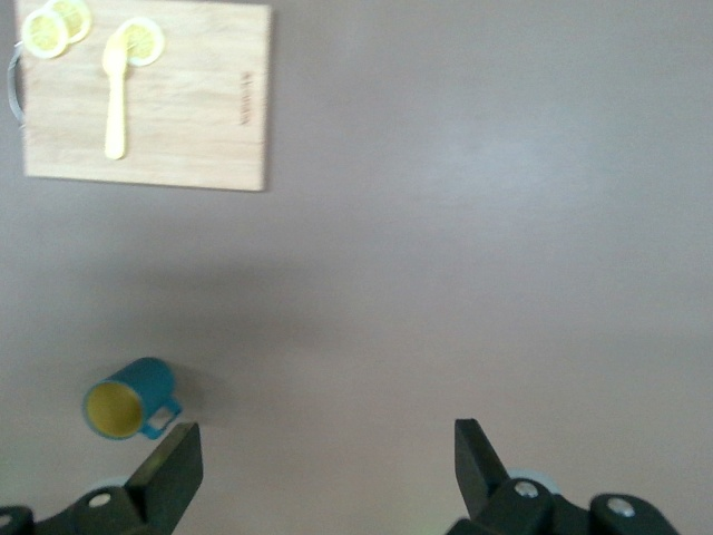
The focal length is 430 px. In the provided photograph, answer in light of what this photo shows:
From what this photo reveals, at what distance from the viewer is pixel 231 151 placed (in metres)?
0.579

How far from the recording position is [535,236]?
601 mm

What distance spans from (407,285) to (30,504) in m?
0.695

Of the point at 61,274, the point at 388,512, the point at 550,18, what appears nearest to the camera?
the point at 550,18

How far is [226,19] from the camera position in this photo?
1.814ft

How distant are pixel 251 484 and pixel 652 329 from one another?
644 mm

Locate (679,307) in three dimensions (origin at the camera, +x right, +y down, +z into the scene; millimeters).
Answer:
(455, 54, 608)

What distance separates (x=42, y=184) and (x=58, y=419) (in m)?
0.359

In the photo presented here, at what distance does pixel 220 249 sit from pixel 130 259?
0.435ft

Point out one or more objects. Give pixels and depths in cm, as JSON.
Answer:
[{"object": "cup", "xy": [123, 404], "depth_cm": 59.1}]

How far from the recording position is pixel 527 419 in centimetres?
64.0

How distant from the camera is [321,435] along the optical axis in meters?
0.656

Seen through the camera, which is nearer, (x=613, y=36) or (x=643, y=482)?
(x=613, y=36)

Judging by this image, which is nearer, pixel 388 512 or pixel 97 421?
pixel 97 421

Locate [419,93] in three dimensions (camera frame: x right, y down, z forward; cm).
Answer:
(8.1, -23.7, 57.8)

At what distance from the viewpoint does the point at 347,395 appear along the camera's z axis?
2.116 feet

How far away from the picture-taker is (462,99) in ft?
1.893

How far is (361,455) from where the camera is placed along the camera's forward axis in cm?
65.8
